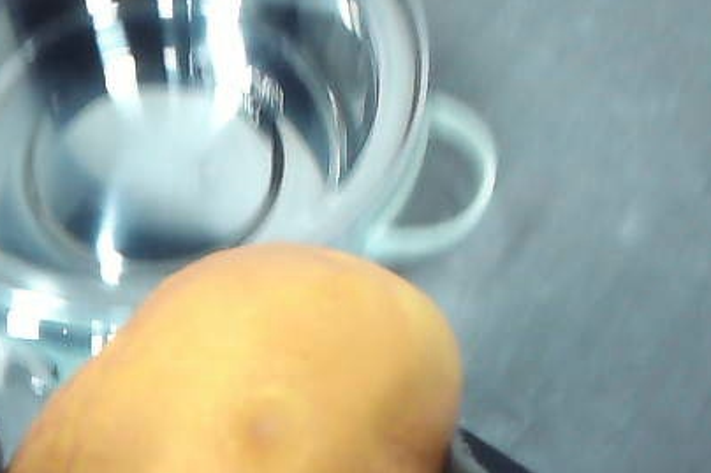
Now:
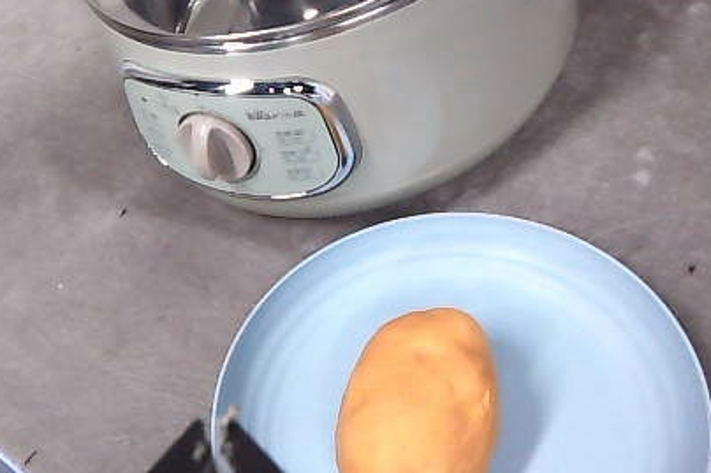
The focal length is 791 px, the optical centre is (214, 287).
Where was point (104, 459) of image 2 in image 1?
out of view
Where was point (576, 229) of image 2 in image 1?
hidden
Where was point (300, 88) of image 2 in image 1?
hidden
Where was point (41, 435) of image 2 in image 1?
out of view
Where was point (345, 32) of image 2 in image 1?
hidden
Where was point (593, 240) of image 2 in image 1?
hidden
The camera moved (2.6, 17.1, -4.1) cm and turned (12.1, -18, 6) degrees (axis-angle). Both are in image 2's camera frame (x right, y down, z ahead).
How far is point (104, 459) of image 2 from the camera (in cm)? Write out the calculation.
In image 1: out of view, so can't triangulate
Depth ≈ 40.2 cm
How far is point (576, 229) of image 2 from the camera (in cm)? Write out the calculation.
In image 1: hidden, so can't triangulate
Depth ≈ 38.6 cm
